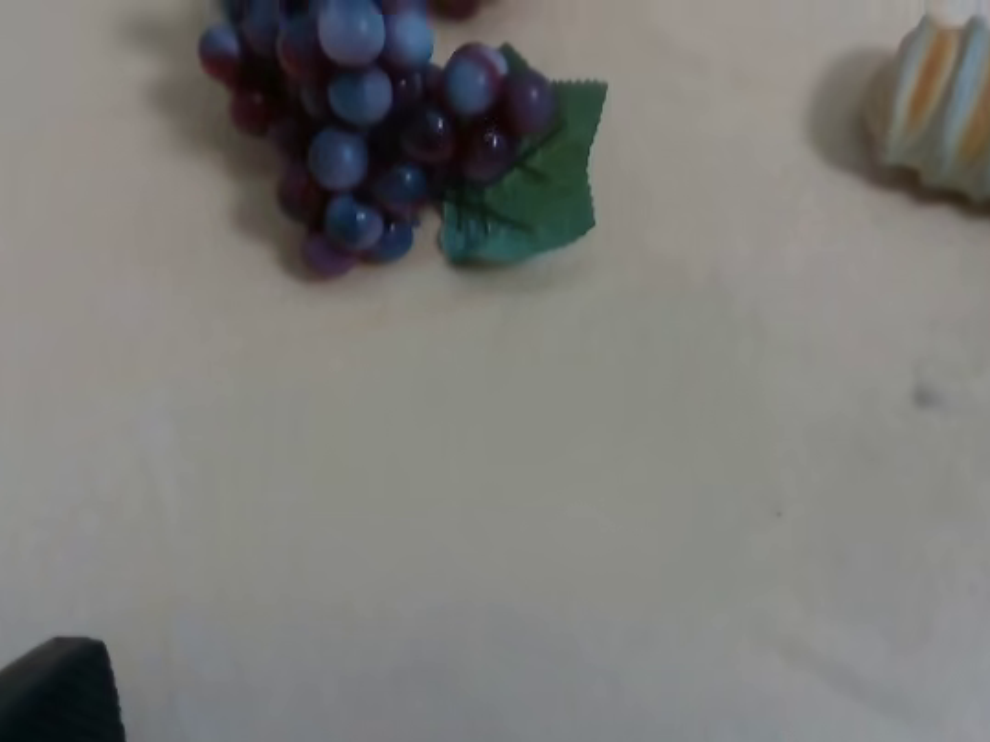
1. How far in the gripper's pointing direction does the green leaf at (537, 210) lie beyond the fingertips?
around 27.0 cm
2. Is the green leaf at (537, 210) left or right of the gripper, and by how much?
0.4 cm left
